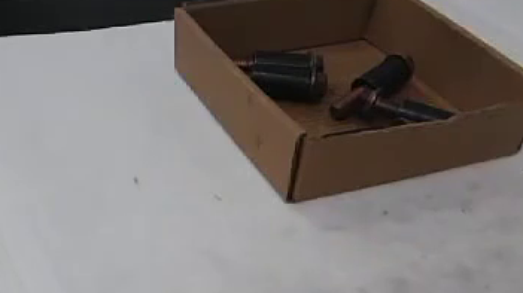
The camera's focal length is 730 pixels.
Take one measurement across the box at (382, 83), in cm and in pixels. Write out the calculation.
Actual size ≈ 16.7 cm
Edges: (208, 107), (519, 65)
Apparent size = sqrt((519 - 208)^2 + (107 - 65)^2) = 314 px
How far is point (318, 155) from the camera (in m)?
0.347
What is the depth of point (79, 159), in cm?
38.1
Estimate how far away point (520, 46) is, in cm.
50.9
